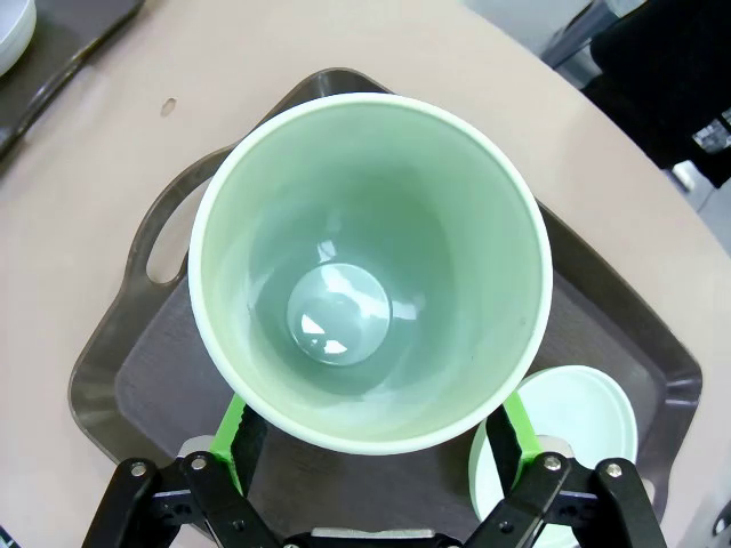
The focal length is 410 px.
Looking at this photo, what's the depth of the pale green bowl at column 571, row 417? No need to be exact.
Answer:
About 229 mm from the camera.
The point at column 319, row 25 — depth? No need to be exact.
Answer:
I'd estimate 287 mm.
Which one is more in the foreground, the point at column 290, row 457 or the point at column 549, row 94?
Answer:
I'd say the point at column 290, row 457.
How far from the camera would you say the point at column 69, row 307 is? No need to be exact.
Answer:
The depth is 230 mm.
